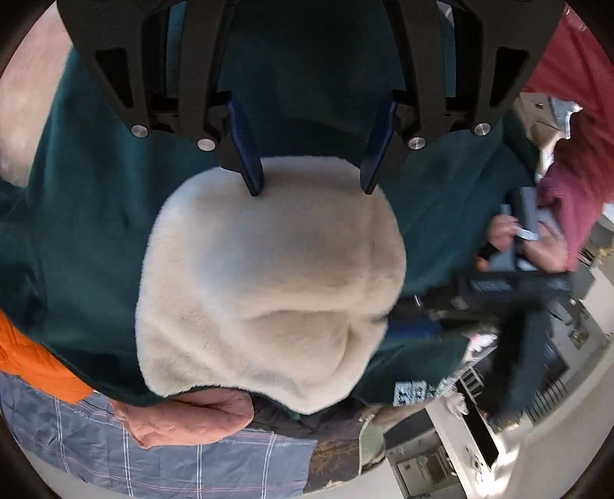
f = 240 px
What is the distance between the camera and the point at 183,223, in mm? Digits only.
117

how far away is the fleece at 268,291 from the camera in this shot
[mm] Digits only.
103

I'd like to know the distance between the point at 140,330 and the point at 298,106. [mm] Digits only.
206

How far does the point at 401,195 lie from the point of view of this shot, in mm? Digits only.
174

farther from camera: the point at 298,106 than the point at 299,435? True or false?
False.

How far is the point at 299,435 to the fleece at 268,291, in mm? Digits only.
434

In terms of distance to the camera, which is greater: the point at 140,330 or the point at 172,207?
point at 140,330

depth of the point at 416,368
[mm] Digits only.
374

